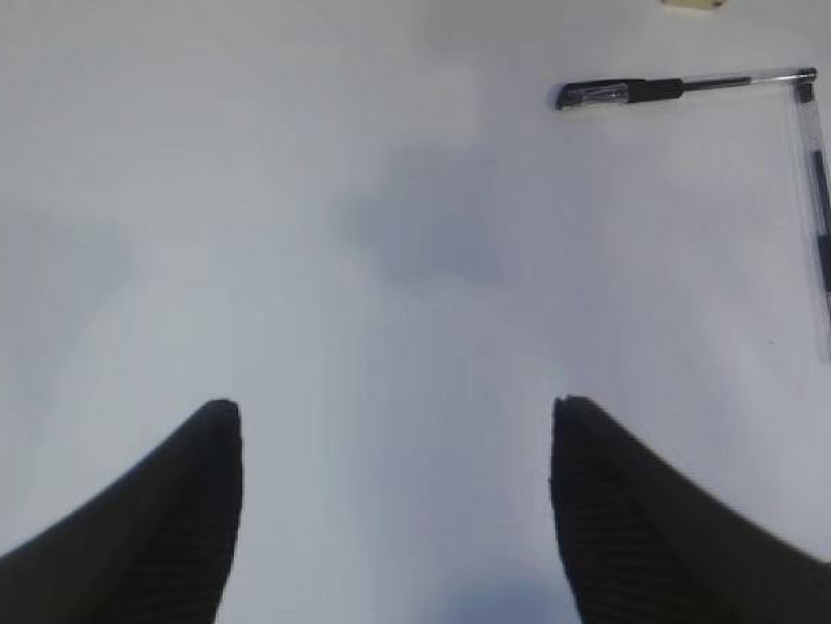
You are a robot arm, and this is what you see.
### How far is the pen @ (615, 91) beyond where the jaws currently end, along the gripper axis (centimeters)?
25.9 cm

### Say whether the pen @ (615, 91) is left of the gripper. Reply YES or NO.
NO

